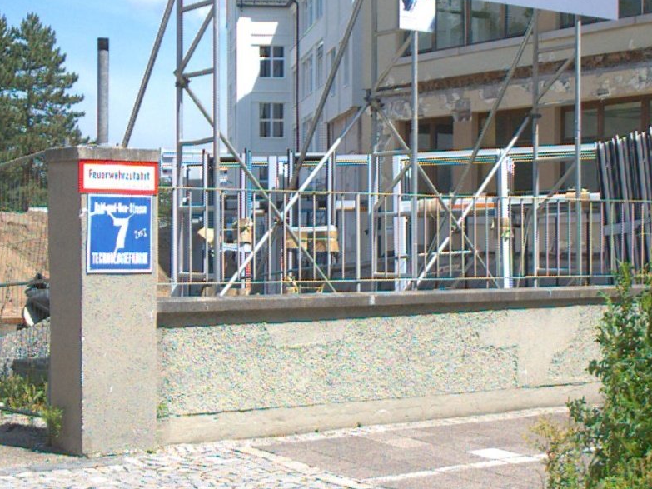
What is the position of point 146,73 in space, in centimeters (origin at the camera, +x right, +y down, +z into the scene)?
(-148, -134, 1104)

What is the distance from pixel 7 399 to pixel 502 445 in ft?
13.8

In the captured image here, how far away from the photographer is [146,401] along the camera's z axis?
902 cm

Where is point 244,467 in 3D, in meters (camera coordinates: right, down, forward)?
(-0.53, 1.36, 8.58)

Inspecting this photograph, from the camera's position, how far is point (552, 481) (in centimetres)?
850

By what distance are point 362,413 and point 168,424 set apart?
5.63 ft

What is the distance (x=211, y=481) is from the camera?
8032mm

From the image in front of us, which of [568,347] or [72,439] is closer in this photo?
[72,439]

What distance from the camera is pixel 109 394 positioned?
8846 millimetres

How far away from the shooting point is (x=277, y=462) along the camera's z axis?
8907 mm

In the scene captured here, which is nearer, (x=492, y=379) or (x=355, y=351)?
(x=355, y=351)

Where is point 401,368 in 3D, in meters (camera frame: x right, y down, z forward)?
(0.59, 0.93, 10.55)

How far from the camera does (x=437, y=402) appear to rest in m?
10.7

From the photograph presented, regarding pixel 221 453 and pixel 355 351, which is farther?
pixel 355 351

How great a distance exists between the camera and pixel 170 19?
1090 cm

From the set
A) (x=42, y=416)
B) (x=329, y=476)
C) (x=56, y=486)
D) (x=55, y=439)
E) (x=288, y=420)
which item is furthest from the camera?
(x=42, y=416)

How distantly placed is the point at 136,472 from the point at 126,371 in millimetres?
750

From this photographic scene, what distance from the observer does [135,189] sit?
29.4 ft

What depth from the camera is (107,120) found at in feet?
29.5

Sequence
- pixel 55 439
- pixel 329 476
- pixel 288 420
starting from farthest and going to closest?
pixel 288 420, pixel 55 439, pixel 329 476

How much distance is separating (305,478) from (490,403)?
310cm

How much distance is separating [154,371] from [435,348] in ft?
8.71

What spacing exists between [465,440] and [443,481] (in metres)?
1.46
